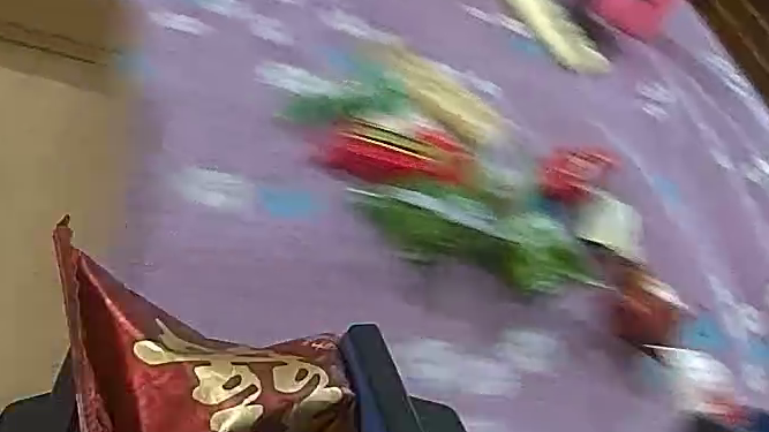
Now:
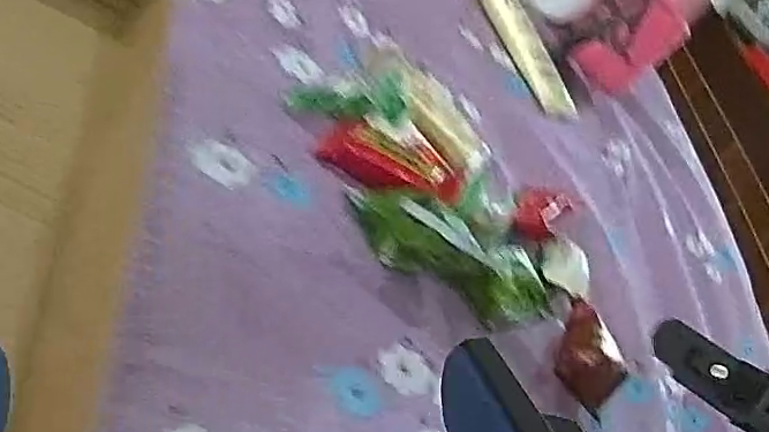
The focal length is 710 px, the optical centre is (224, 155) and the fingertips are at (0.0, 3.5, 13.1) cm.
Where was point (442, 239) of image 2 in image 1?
[449, 221]
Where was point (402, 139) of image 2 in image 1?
[405, 130]
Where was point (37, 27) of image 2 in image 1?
[14, 94]
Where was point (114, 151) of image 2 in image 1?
[97, 197]
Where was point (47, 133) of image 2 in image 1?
[32, 191]
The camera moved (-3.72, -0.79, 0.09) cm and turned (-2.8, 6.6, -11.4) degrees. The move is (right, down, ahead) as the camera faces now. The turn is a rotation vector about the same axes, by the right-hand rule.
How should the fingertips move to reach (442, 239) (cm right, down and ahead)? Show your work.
Same point in image 1: (449, 221)
Lens distortion: small
Corrected for the turn = (449, 221) rotated by (2.8, -6.6, 11.4) degrees = (348, 219)
Parallax in x = 348 - 442 = -94 px
Pixels from centre = 348 - 224 = 124 px
Depth = (focal length * move right - pixels from centre * move ahead) / parallax = (710 * (-3.72) - 124 * 0.09) / (-94) = (-2641.2 - 11.16) / (-94) = -2652.36 / (-94) = 28.2 cm
Right of the camera: about 9.0 cm
Down from the camera: about 3.5 cm
From the fingertips = (right, down, depth) - fingertips = (9.0, 3.5, 28.2) - (0.0, 3.5, 13.1) = (9.0, 0.0, 15.1) cm
Between the fingers? no
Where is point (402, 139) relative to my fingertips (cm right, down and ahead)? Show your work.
Same point in image 1: (405, 130)
Lens distortion: small
Corrected for the turn = (405, 130) rotated by (2.8, -6.6, 11.4) degrees = (325, 124)
Parallax in x = 325 - 402 = -77 px
Pixels from centre = 325 - 224 = 101 px
Depth = (focal length * move right - pixels from centre * move ahead) / parallax = (710 * (-3.72) - 101 * 0.09) / (-77) = (-2641.2 - 9.09) / (-77) = -2650.29 / (-77) = 34.4 cm
Right of the camera: about 8.8 cm
Down from the camera: about -0.8 cm
From the fingertips = (right, down, depth) - fingertips = (8.8, -0.8, 34.4) - (0.0, 3.5, 13.1) = (8.8, -4.3, 21.3) cm
Between the fingers? no
